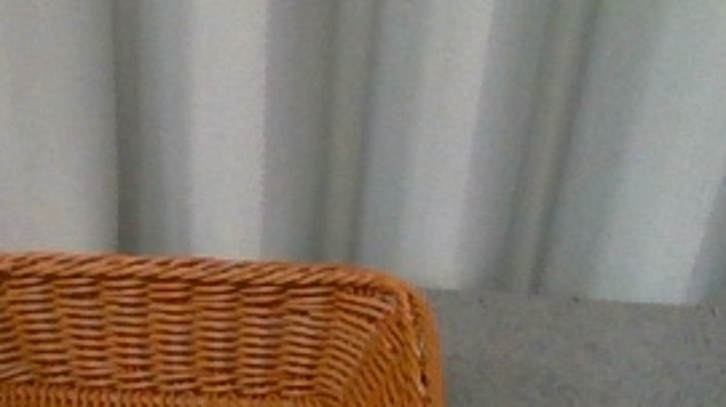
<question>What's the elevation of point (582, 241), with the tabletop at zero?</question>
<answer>2.0 cm.</answer>
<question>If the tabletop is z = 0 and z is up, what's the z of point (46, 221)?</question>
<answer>3.4 cm.</answer>
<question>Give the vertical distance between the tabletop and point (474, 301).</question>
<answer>0.0 cm.</answer>
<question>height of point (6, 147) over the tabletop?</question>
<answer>8.4 cm.</answer>
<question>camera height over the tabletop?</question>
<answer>33.6 cm.</answer>
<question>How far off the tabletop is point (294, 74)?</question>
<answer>12.7 cm.</answer>
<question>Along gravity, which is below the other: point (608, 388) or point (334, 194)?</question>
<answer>Point (608, 388).</answer>
